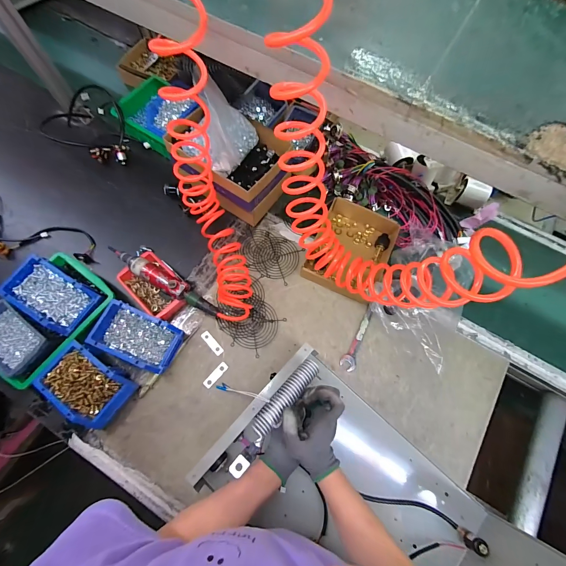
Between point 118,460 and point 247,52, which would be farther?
point 118,460

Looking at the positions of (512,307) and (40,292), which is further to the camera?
(512,307)

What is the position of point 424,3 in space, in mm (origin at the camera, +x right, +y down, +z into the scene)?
(204, -403, 429)

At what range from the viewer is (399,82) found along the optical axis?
14.45 inches

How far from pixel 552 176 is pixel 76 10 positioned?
1466mm

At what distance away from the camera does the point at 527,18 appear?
419mm

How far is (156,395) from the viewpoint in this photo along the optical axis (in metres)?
0.594

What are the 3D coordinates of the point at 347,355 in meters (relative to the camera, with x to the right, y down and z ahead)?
(0.144, 0.165, 0.635)

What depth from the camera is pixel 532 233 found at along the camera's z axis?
0.755 meters

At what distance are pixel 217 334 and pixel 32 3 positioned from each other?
4.127 ft

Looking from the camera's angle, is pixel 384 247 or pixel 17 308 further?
pixel 384 247

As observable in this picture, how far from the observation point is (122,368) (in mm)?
603

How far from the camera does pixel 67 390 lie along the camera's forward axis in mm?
522

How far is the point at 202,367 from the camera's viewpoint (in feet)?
2.003

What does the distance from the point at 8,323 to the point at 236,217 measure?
1.768ft

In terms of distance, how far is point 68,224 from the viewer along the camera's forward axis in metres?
0.730

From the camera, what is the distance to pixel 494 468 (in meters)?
0.892

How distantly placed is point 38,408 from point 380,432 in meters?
0.713

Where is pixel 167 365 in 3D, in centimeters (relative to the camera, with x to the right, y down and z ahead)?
(-24.6, 17.5, 58.6)

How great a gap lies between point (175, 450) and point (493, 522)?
61.1cm

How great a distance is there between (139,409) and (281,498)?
33.8cm

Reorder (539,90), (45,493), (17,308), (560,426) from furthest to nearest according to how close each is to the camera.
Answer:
(45,493)
(560,426)
(17,308)
(539,90)

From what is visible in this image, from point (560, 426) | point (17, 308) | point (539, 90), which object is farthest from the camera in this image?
point (560, 426)
